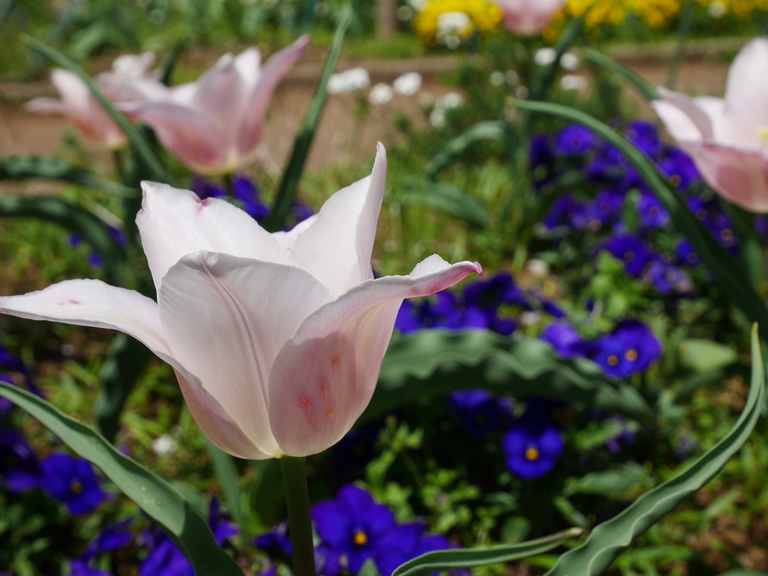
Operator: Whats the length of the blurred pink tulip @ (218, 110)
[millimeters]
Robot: 99
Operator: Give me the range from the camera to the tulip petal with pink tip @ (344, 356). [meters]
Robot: 0.294
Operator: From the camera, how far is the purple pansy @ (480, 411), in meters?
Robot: 0.491
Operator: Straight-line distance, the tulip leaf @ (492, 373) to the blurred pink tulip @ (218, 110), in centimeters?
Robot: 21.6
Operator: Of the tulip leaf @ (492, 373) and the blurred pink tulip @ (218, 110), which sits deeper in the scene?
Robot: blurred pink tulip
